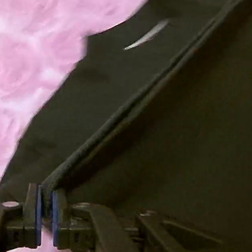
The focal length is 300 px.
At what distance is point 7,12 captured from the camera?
1.524 ft

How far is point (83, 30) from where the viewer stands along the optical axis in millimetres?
456

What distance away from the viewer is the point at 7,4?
473mm

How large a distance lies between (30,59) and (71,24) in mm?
91

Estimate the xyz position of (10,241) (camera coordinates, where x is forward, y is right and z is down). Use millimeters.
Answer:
(94, -38, 40)

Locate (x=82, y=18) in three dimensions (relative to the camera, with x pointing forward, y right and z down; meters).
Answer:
(0.471, -0.065, -0.174)

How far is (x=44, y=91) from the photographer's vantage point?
15.45 inches

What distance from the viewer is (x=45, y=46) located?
438 mm

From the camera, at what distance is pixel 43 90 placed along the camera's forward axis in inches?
15.48

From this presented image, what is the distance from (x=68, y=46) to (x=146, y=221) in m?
0.387

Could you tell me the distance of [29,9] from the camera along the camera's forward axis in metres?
0.471

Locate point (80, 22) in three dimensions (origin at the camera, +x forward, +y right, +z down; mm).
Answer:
(465, -68, -165)

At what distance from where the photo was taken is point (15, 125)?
365 millimetres

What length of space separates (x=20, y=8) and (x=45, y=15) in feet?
0.162

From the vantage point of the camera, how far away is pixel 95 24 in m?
0.464
